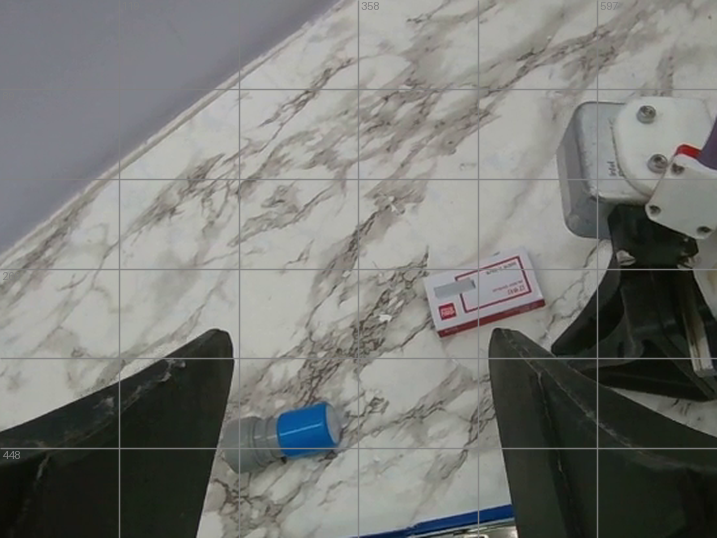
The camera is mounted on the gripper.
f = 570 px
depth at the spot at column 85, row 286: 0.492 m
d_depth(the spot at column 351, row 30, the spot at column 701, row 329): 0.334 m
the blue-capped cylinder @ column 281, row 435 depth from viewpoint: 0.334 m
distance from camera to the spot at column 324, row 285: 0.405 m
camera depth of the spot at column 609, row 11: 0.430 m
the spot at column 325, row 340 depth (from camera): 0.384 m
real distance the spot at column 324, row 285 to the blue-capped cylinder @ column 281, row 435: 0.114 m
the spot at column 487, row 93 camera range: 0.434 m
